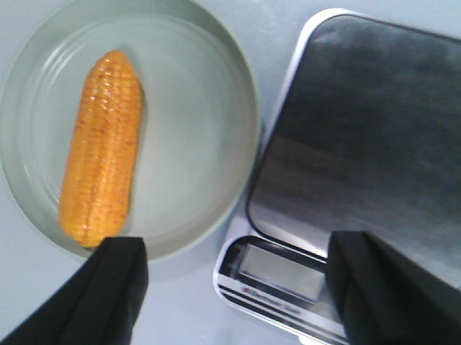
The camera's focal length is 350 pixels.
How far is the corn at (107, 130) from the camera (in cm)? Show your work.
Physical size ≈ 13.2 cm
Edges: (86, 246), (122, 53)
Size in pixels = √((122 - 86)² + (246 - 53)²) = 196 px
Depth = focal length × physical size / size in pixels = 350 × 13.2 / 196 = 23.6 cm
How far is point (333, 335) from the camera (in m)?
0.228
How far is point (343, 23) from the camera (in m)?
0.208
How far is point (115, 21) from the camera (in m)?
0.260
